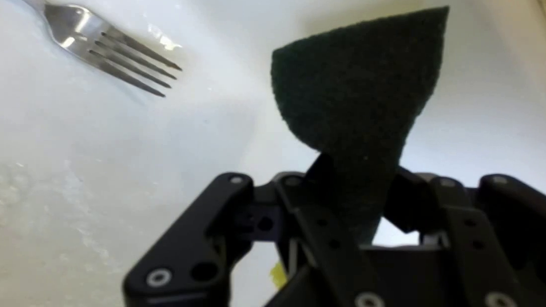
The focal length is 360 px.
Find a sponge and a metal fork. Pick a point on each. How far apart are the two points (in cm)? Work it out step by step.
Sponge: pixel (358, 83), depth ~ 12.0 cm
Metal fork: pixel (76, 29), depth ~ 20.9 cm
Difference in the image plane ~ 14.8 cm
Depth difference = 20.9 - 12.0 = 8.9 cm
Distance = sqrt(difference in the image plane**2 + depth difference**2) = sqrt(14.8**2 + 8.9**2) = 17.3 cm
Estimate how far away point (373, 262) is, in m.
0.09
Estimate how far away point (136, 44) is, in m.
0.22
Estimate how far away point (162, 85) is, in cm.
23.4
